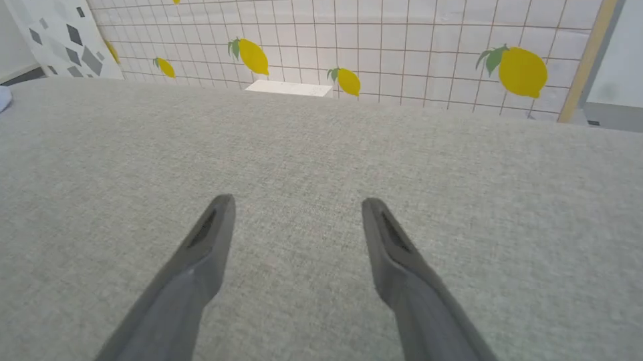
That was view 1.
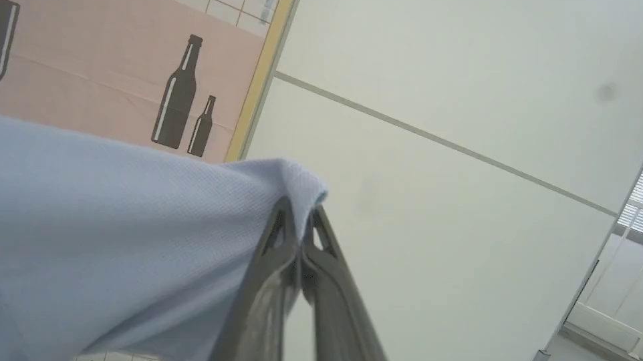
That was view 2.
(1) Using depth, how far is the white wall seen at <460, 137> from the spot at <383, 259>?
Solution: roughly 377 millimetres
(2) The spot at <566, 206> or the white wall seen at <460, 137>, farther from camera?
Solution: It's the spot at <566, 206>.
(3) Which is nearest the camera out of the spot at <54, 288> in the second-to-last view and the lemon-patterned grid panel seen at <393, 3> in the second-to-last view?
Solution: The spot at <54, 288> in the second-to-last view is closer.
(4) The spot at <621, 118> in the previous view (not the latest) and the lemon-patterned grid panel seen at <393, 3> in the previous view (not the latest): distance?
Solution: Estimated: 600 millimetres.
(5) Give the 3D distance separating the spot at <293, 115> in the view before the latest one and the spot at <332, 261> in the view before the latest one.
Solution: Around 132 millimetres.
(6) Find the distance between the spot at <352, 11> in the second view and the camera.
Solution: Approximately 719 millimetres.
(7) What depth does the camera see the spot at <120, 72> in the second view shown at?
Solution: Maybe 502 millimetres.
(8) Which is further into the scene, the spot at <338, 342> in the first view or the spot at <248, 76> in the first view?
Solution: The spot at <248, 76> in the first view is more distant.
